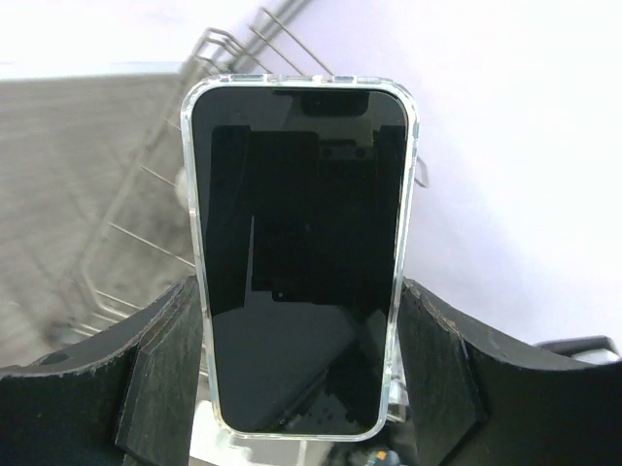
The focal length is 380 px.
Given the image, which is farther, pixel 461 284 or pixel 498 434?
pixel 461 284

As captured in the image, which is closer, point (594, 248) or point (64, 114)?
point (64, 114)

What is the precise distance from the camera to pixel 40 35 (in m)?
0.51

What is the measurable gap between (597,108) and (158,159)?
0.72 m

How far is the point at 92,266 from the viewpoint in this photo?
474mm

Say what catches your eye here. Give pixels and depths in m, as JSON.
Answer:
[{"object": "phone", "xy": [299, 243], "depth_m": 0.135}]

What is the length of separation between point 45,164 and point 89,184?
2.17 inches

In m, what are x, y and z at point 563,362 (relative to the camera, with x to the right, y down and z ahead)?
(0.043, 0.022, 0.065)

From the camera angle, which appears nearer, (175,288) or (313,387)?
(175,288)

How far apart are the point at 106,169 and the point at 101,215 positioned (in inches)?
2.93

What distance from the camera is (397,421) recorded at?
611mm

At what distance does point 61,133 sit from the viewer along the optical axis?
20.13 inches

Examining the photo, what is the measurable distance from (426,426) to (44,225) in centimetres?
50.2

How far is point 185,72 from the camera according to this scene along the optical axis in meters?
0.71

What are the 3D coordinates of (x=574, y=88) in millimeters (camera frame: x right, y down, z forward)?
(432, -241, 620)

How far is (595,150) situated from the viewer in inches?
25.18

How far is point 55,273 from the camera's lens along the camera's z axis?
44.2 cm

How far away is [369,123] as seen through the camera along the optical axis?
0.397 feet
